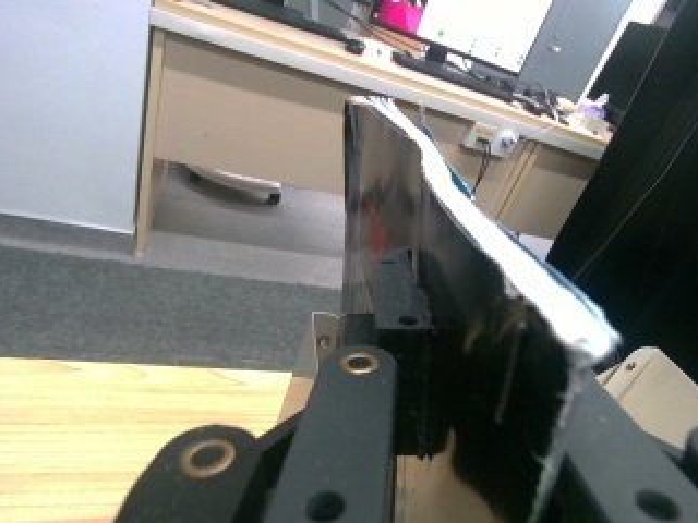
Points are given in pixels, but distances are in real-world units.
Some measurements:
The distance separating the point at (160, 96) and the point at (590, 27) is roughly two hundred fifty-five centimetres.
The point at (125, 273) sits one hundred forty-six centimetres from the camera.
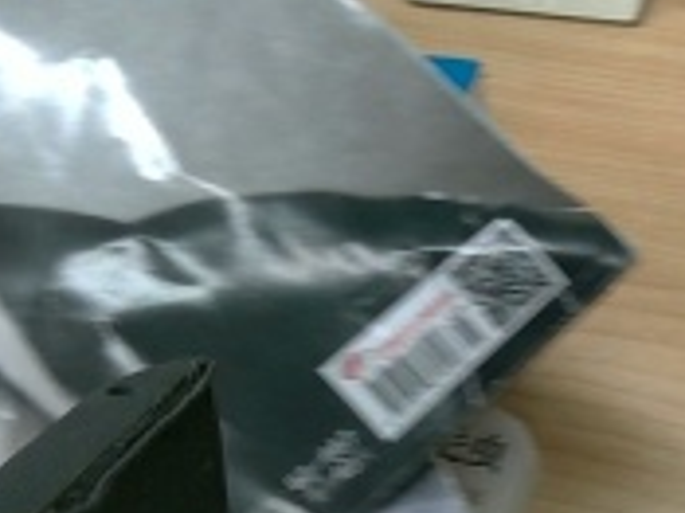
The distance separating the barcode sticker @ (448, 330) and the point at (178, 135) is roughly six centimetres.
The barcode sticker @ (448, 330) sits thirteen centimetres from the camera.
